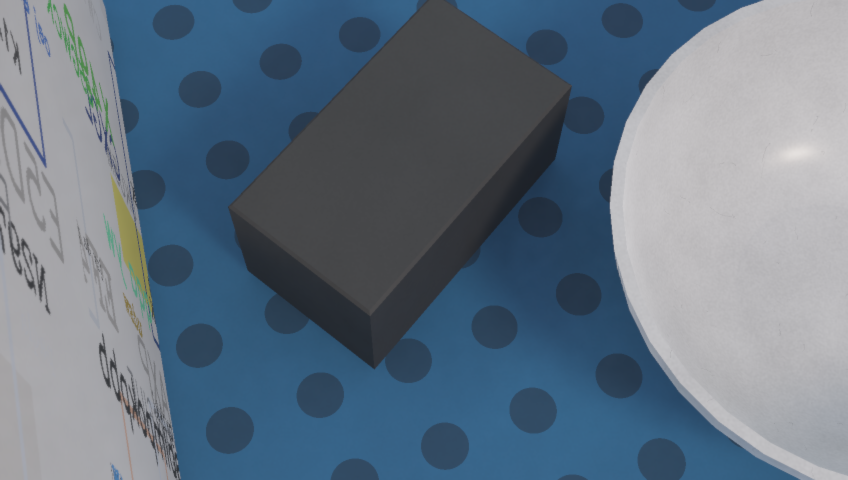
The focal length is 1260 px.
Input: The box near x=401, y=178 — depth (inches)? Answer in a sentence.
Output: The depth at the box near x=401, y=178 is 12.0 inches.
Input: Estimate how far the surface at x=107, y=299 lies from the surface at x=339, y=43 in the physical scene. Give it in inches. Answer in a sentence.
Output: The segment joining the surface at x=339, y=43 and the surface at x=107, y=299 has a length of 5.4 inches.
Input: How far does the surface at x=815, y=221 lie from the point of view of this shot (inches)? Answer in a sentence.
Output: The z-distance from the camera to the surface at x=815, y=221 is 13.5 inches.
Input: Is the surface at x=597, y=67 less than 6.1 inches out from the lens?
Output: Nope.
